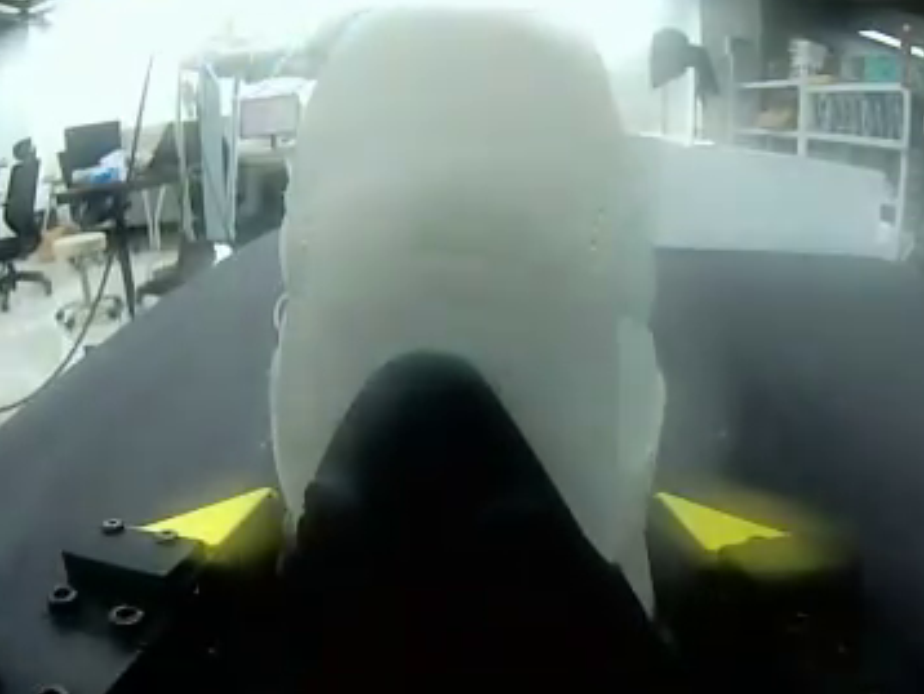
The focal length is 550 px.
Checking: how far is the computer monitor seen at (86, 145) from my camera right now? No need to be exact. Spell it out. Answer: three hundred eighty-nine centimetres
